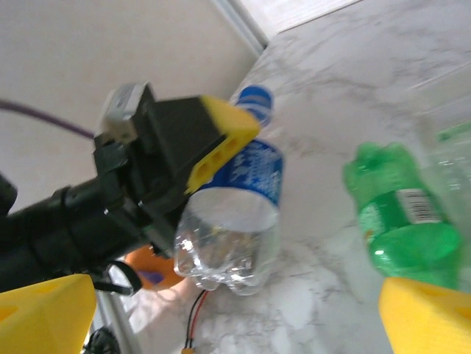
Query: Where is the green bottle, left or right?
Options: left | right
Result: right
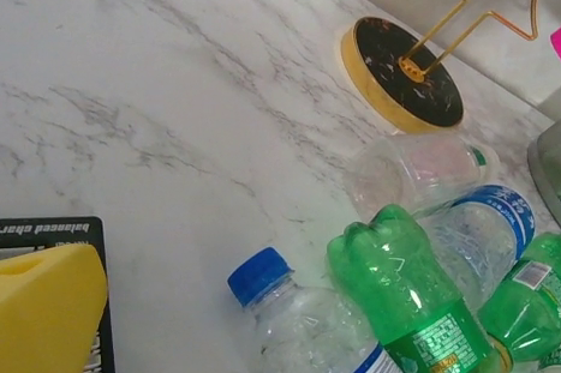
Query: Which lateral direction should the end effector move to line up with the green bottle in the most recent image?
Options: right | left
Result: right
